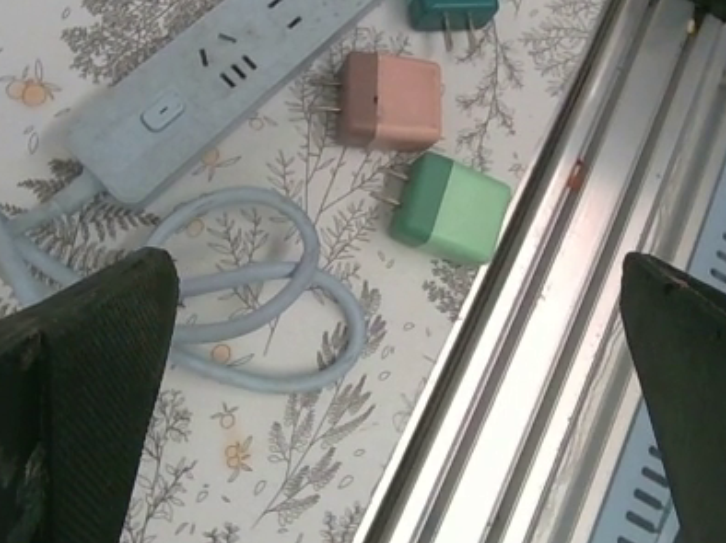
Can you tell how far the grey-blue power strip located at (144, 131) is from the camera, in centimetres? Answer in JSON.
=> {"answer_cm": 29.8}
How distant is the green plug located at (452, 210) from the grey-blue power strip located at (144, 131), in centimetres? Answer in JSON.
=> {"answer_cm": 13.7}
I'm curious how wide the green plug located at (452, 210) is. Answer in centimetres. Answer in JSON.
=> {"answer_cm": 4.7}
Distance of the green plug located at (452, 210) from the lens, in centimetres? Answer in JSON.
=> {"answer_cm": 32.6}
